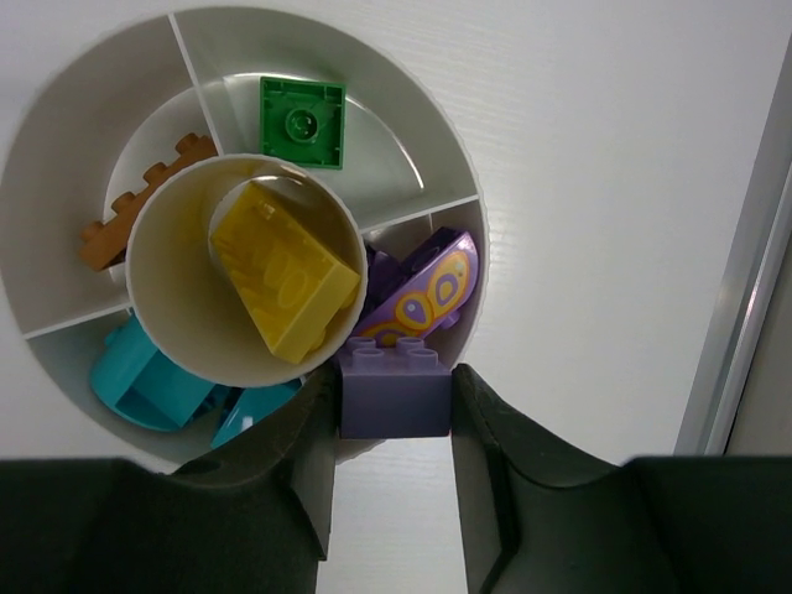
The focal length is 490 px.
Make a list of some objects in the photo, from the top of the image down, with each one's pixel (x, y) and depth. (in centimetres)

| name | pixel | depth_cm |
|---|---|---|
| white divided bowl | [121, 108] | 16.0 |
| green toy block | [302, 123] | 17.9 |
| brown toy block | [104, 246] | 16.9 |
| yellow toy block | [290, 284] | 14.1 |
| white cup | [181, 300] | 14.3 |
| teal toy block | [133, 378] | 15.4 |

